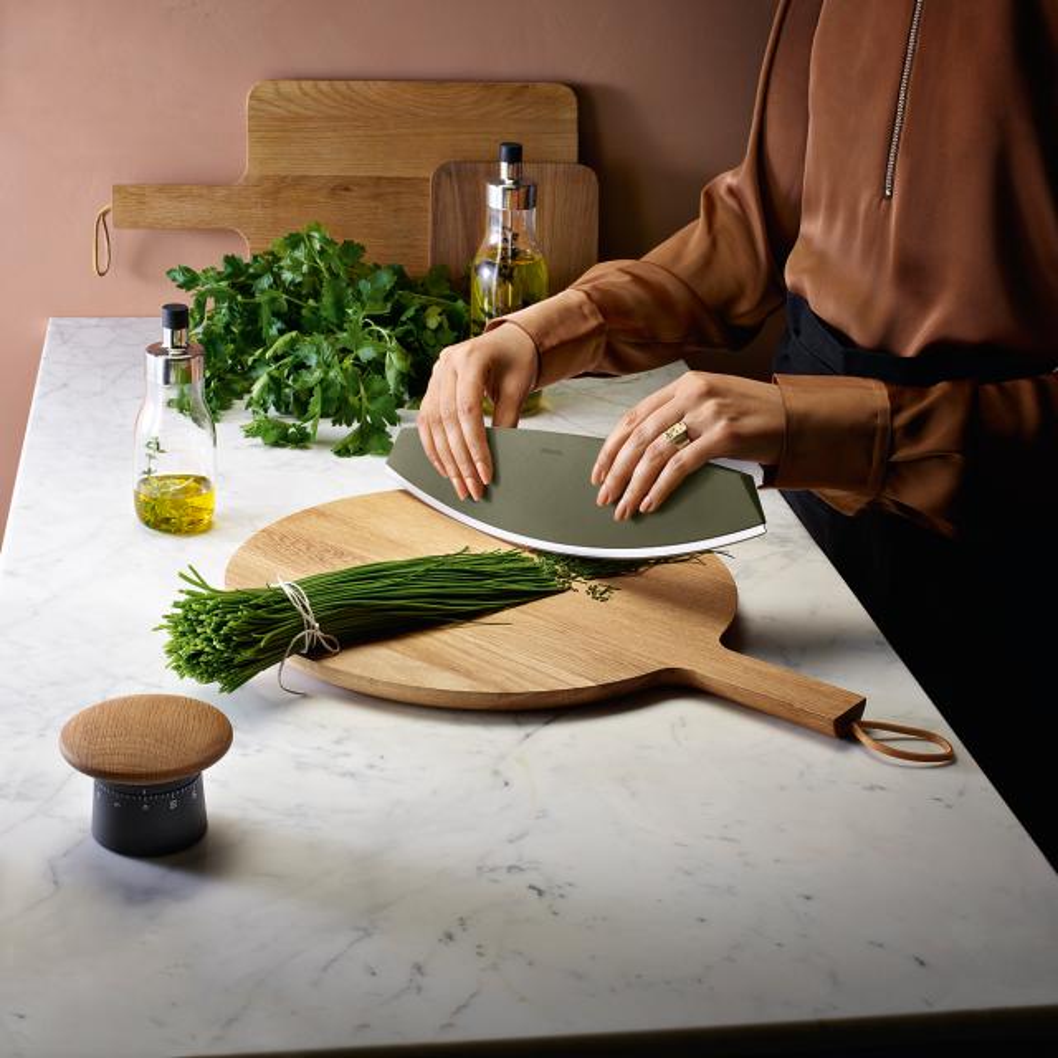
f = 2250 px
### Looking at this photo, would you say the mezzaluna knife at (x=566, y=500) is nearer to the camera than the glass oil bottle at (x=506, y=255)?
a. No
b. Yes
b

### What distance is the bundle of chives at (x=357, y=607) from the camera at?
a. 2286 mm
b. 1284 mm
b

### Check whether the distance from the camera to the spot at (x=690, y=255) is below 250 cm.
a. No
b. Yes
b

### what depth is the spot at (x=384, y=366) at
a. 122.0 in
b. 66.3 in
b

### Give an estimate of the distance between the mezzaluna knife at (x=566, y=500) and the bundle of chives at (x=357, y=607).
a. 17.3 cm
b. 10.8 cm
a

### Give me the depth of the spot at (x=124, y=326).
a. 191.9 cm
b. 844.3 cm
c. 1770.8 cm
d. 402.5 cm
a

